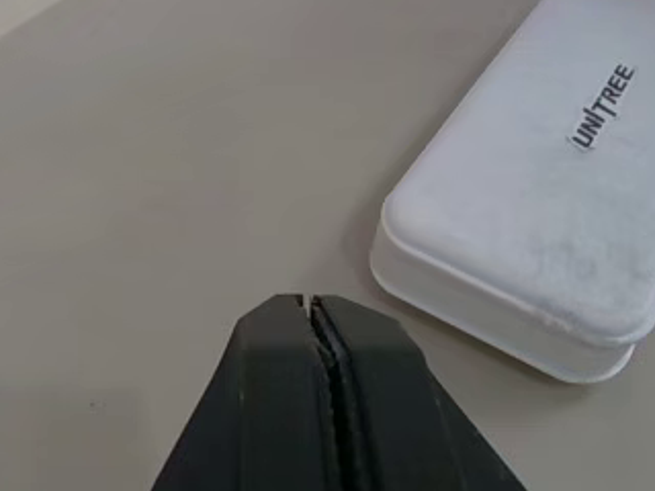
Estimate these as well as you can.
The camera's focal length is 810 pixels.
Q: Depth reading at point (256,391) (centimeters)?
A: Close to 7.0 cm.
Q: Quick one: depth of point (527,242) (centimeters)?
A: Around 19.0 cm.
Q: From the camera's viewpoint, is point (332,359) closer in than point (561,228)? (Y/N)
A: Y
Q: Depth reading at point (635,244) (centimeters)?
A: 19.3 cm.
